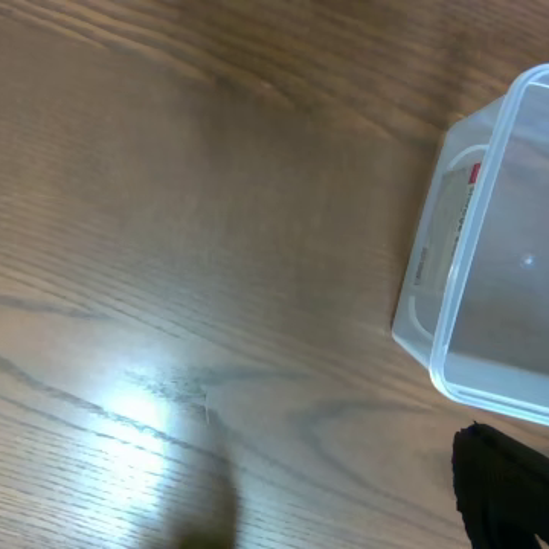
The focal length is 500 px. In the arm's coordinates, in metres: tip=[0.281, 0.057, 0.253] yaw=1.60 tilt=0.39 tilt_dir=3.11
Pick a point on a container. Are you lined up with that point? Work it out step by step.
Container: at (545, 322)
Where the gripper would land: (203, 299)
Offset right in the picture: about 0.253 m
Offset up in the picture: about -0.014 m
Picture right, in the arm's axes = (cos(yaw), sin(yaw)) = (cos(1.60), sin(1.60)) = (-0.029, 1.000)
Picture up, in the arm's axes = (-sin(yaw), cos(yaw)) = (-1.000, -0.029)
Move = offset right * picture right + offset up * picture up = 0.253 * (-0.029, 1.000) + (-0.014) * (-1.000, -0.029) = (0.007, 0.253) m
New position = tip + move = (0.281, 0.057) + (0.007, 0.253) = (0.288, 0.310) m
Length of the move = sqrt(0.007^2 + 0.253^2) = 0.253 m
Lined up (within 0.02 m)? 0.253 >= 0.02, so no
